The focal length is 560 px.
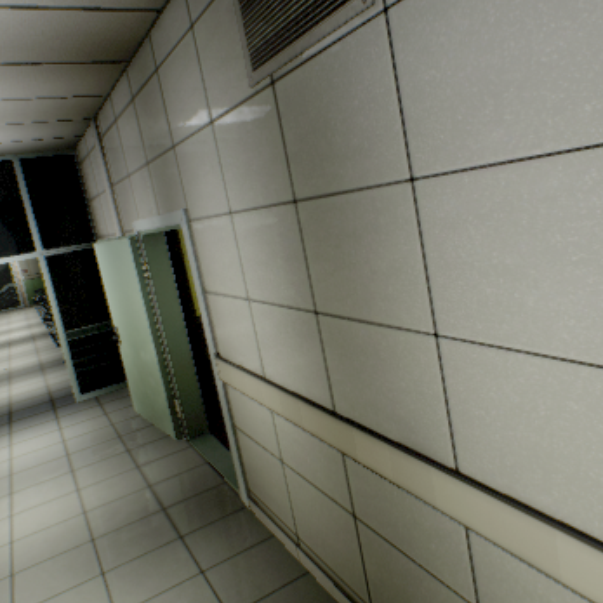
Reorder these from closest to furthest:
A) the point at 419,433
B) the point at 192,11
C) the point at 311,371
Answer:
the point at 419,433 < the point at 311,371 < the point at 192,11

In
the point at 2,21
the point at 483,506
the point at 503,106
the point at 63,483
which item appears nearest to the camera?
the point at 503,106

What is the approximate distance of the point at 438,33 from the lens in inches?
54.3

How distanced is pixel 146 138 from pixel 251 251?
188cm

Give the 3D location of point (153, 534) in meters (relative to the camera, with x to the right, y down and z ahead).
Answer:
(-1.00, 1.63, 4.15)

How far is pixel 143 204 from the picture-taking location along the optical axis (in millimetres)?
4950

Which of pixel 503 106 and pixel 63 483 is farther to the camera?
pixel 63 483

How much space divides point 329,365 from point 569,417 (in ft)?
4.13

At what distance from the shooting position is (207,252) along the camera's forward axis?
364 cm

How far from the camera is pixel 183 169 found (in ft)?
12.0

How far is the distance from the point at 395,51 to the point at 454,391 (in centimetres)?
103

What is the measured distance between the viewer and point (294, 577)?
3305 mm

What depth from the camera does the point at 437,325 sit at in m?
1.69

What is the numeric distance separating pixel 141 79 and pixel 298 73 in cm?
235

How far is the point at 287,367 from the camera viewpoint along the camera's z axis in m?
2.90

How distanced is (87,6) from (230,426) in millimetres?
2741

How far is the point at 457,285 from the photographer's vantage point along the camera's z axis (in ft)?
5.11

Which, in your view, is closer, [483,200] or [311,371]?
[483,200]

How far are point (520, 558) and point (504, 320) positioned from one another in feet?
2.24

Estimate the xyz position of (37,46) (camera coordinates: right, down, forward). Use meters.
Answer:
(-1.57, -1.55, 3.53)

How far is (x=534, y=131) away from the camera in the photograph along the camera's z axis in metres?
1.19

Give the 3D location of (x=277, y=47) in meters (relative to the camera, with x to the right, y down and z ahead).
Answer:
(-0.08, -0.97, 2.11)
